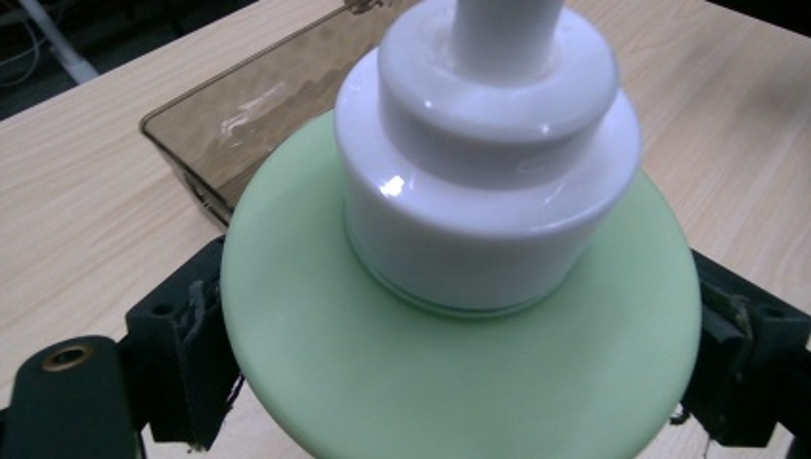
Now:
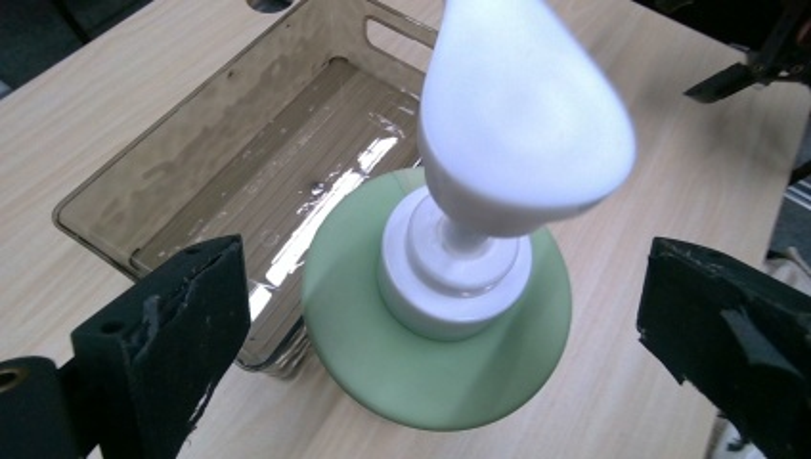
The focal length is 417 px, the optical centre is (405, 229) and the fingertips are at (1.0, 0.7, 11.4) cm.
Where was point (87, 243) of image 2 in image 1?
[161, 148]
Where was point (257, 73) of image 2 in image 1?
[348, 36]
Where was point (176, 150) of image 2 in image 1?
[262, 94]
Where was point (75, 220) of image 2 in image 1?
[159, 129]
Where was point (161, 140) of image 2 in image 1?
[250, 79]
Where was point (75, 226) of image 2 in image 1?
[157, 134]
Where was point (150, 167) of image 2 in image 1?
[236, 103]
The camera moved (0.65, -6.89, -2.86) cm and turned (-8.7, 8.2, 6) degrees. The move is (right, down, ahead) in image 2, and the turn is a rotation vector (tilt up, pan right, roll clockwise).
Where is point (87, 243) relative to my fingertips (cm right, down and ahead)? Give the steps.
Match in image 1: (161, 148)
Lens distortion: small
Without the rotation = (161, 148) rotated by (8.7, -8.2, -6) degrees = (48, 101)
Disparity in y = 101 - 243 = -142 px
Pixels from centre = 101 - 229 = -128 px
Depth = (focal length * move down - pixels from centre * move ahead) / disparity = (417 * (-6.89) - (-128) * (-2.86)) / (-142) = (-2873.13 - 366.08) / (-142) = -3239.21 / (-142) = 22.8 cm
Right of the camera: about -17.6 cm
Down from the camera: about 0.8 cm
From the fingertips = (right, down, depth) - fingertips = (-17.6, 0.8, 22.8) - (1.0, 0.7, 11.4) = (-18.6, 0.1, 11.4) cm
Between the fingers? no
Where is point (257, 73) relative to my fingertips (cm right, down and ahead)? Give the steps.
Match in image 1: (348, 36)
Lens distortion: small
Without the rotation = (348, 36) rotated by (8.7, -8.2, -6) degrees = (251, -45)
Disparity in y = -45 - 73 = -118 px
Pixels from centre = -45 - 229 = -274 px
Depth = (focal length * move down - pixels from centre * move ahead) / disparity = (417 * (-6.89) - (-274) * (-2.86)) / (-118) = (-2873.13 - 783.64) / (-118) = -3656.77 / (-118) = 31.0 cm
Right of the camera: about -11.1 cm
Down from the camera: about -11.7 cm
From the fingertips = (right, down, depth) - fingertips = (-11.1, -11.7, 31.0) - (1.0, 0.7, 11.4) = (-12.1, -12.4, 19.6) cm
Between the fingers? no
